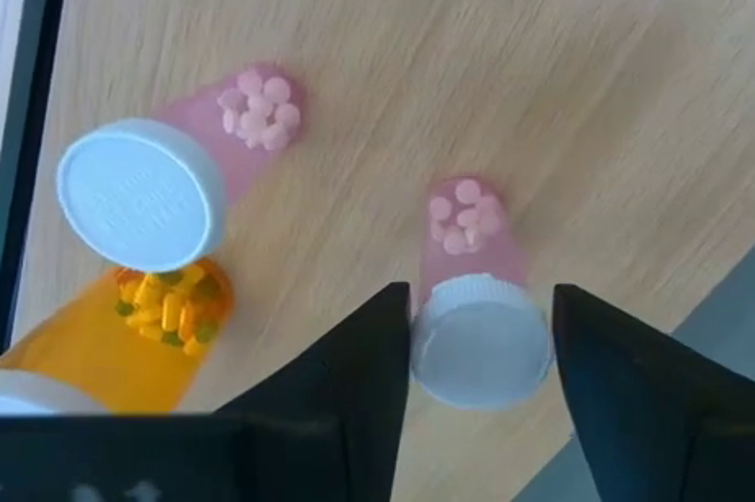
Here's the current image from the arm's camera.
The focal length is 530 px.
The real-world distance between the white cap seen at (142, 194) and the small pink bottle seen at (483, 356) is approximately 6.4 centimeters.
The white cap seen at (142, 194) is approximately 2.7 centimeters in width.
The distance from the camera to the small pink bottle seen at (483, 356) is 9.5 centimeters.
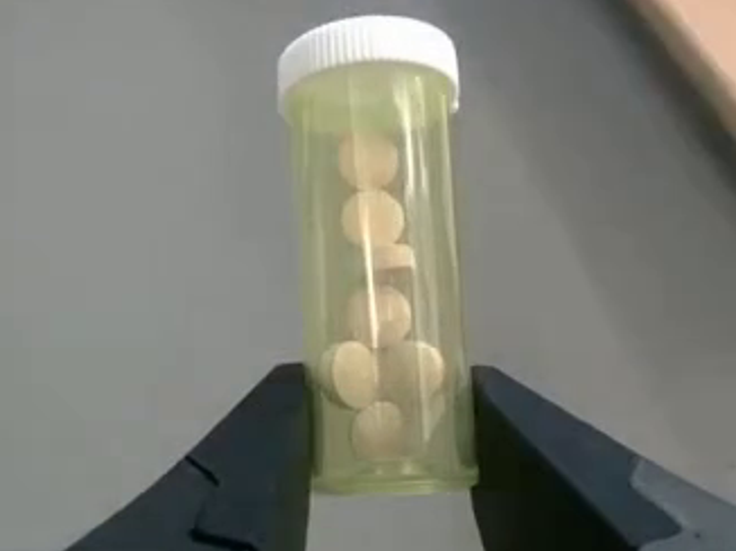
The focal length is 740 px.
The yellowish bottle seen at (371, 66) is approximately 2.1 centimeters in width.
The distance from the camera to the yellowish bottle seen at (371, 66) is 9.9 centimeters.
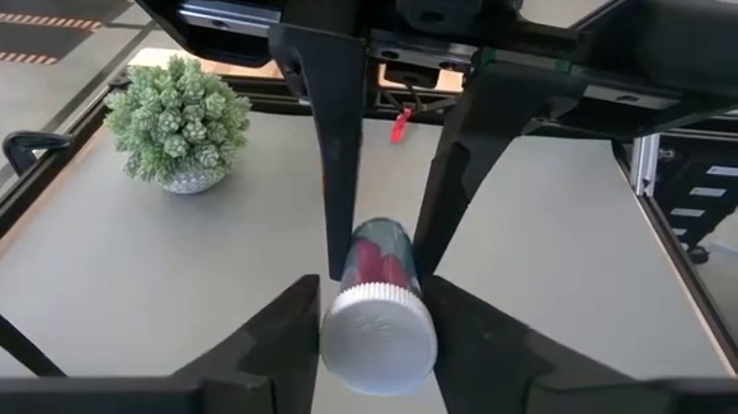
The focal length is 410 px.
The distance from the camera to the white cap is 8.8 centimeters.
